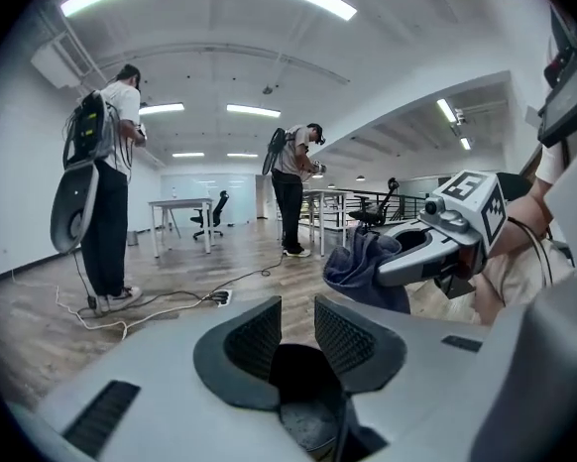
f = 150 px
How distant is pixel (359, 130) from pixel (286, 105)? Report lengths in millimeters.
Somewhere around 1827 millimeters.
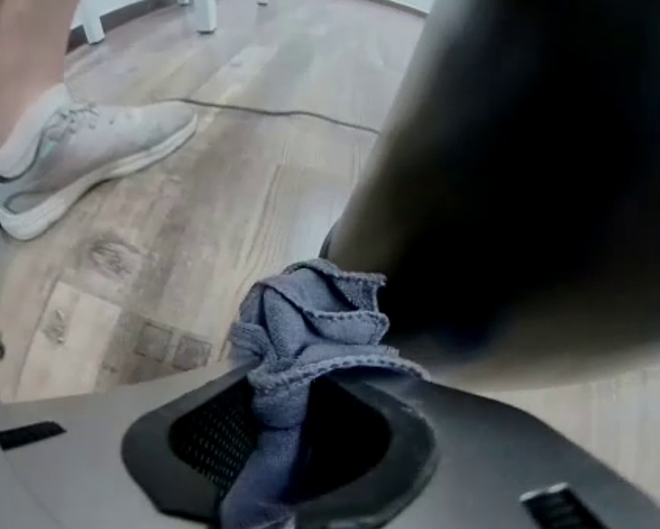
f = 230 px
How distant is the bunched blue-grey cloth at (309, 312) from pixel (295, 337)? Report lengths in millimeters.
Somewhere around 13 millimeters.
